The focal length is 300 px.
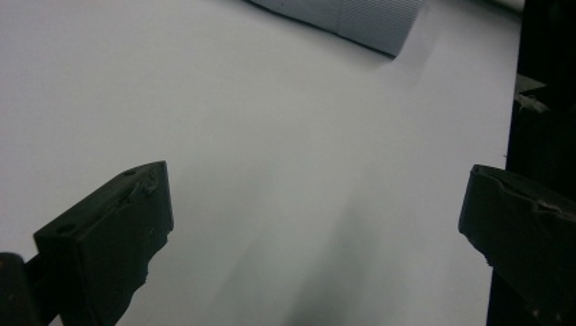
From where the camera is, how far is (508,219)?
0.239 ft

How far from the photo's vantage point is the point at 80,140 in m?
0.159

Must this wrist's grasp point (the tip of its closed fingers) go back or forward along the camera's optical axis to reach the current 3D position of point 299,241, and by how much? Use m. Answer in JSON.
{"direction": "forward", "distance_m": 0.031}

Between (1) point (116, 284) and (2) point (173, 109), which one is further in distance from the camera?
(2) point (173, 109)

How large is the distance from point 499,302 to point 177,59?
0.237 meters

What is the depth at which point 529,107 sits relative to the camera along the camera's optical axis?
30.5 cm

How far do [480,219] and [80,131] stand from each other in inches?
7.46

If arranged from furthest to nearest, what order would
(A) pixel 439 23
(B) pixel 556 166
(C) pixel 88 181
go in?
1. (A) pixel 439 23
2. (B) pixel 556 166
3. (C) pixel 88 181

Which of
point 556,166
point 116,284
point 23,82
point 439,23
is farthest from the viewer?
point 439,23

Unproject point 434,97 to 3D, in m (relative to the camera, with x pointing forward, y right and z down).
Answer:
(0.224, 0.111, -0.051)

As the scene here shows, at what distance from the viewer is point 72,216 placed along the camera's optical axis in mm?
62

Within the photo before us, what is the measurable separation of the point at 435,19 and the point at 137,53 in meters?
0.277

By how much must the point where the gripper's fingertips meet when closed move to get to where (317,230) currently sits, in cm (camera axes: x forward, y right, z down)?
(3.6, 0.5, 2.6)

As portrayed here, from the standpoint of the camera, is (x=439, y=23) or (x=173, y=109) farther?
(x=439, y=23)

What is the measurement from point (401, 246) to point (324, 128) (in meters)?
0.083

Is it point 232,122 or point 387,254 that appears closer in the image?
point 387,254

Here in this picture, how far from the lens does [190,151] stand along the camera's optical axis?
0.165 meters

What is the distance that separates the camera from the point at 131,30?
216 mm

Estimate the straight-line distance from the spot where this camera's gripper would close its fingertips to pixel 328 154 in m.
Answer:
0.067

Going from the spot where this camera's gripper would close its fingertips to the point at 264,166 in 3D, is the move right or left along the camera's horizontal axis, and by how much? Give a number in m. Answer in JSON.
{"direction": "left", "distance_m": 0.023}

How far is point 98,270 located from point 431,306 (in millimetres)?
137

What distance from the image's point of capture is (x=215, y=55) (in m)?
0.215

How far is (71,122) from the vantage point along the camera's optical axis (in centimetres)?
16.4

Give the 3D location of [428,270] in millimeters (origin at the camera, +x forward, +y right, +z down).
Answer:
(146, 70, 54)

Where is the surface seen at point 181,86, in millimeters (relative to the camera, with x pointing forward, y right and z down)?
(192, -70, -50)

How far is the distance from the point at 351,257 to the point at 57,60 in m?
0.217

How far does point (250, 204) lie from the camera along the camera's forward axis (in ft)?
0.499
